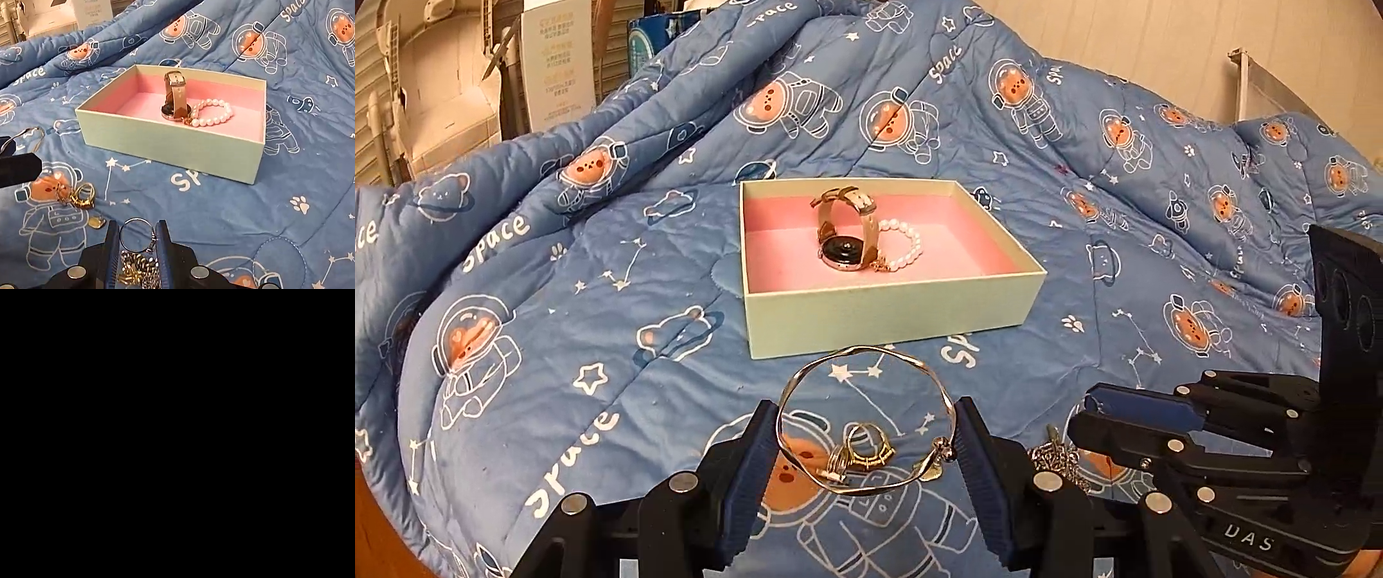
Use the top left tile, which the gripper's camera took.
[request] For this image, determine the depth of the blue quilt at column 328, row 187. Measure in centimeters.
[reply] about 21.3 cm
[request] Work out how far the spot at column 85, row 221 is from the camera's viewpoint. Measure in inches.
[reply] about 7.2 in
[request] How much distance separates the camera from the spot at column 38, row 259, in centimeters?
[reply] about 14.6 cm
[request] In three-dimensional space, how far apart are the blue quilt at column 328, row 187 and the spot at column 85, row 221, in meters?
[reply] about 0.245 m
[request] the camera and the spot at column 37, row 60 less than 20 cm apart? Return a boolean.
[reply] false
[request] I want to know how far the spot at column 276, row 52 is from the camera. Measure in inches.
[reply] about 14.6 in
